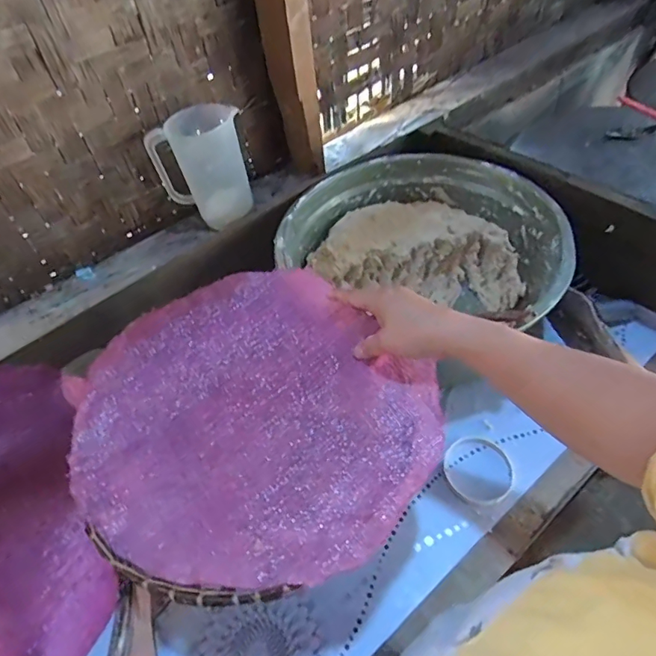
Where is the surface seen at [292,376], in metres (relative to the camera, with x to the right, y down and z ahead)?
(-0.038, 0.052, 0.484)

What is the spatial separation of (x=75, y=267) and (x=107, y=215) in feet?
0.362

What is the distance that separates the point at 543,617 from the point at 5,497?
0.609m

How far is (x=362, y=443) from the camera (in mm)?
426

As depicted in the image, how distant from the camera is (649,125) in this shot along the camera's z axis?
85.5cm

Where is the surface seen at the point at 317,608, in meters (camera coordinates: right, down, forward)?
(-0.012, 0.322, 0.531)

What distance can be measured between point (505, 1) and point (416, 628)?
1.325 meters

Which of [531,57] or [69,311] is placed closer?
[69,311]

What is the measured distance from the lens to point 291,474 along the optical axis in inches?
16.45

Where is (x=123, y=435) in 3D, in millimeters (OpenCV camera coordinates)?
(-205, 108, 458)

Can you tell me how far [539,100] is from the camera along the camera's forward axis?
1.185m

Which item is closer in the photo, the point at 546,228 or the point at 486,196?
the point at 546,228

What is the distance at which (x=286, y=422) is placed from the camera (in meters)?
0.453

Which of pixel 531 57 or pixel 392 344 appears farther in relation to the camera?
pixel 531 57

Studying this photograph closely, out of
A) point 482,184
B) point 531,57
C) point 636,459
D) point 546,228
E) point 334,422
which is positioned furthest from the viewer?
point 531,57

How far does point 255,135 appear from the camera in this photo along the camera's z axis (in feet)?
2.868

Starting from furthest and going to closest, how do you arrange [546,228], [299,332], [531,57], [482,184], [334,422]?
[531,57] → [482,184] → [546,228] → [299,332] → [334,422]

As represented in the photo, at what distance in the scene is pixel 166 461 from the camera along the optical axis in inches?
17.31

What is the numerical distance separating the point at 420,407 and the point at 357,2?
2.671 feet

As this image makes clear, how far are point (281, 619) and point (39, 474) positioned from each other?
1.192ft

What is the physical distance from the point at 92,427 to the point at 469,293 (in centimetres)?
61.3

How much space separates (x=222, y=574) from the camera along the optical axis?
1.208 feet

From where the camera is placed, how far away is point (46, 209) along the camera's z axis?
2.306 feet
